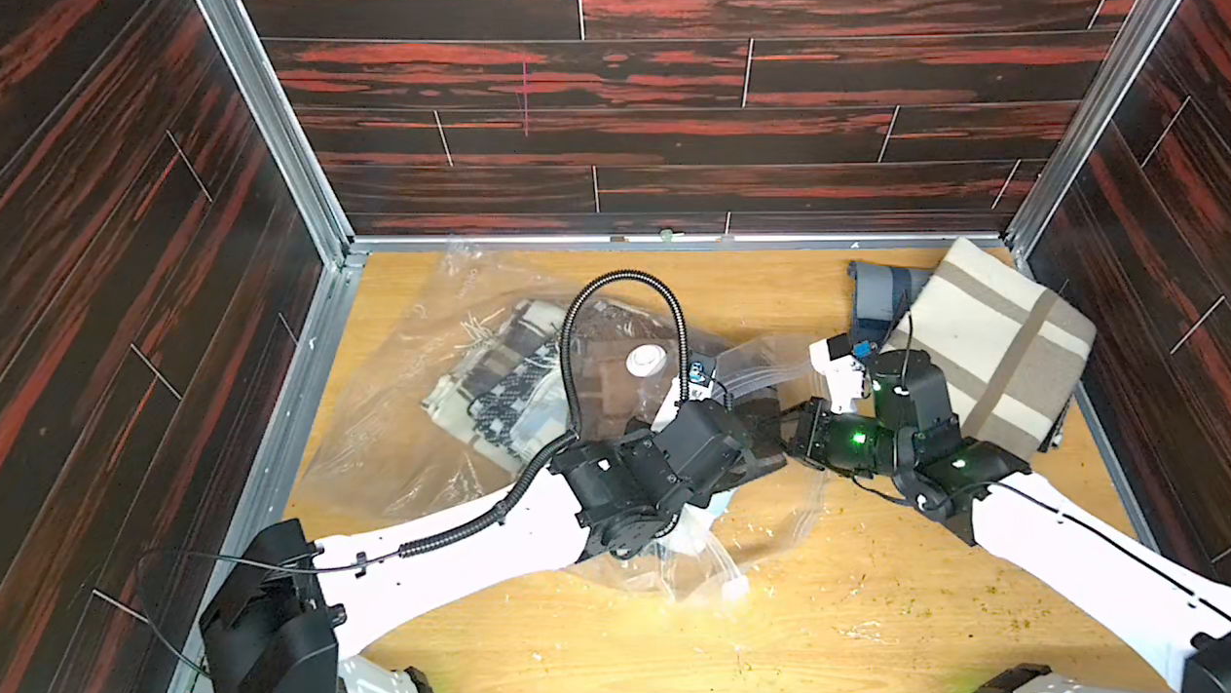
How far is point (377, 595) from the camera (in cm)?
43.9
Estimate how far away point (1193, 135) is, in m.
0.87
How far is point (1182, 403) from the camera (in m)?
0.88
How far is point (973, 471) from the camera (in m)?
0.61
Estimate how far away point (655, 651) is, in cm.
82.2
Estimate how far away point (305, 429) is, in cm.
102.2
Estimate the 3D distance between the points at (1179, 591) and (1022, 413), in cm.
53.0
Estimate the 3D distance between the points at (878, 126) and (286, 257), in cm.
92.2
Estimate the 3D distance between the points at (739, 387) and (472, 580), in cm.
41.1
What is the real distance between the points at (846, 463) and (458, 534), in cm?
41.1
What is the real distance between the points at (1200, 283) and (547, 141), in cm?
86.9
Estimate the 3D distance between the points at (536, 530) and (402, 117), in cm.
75.8
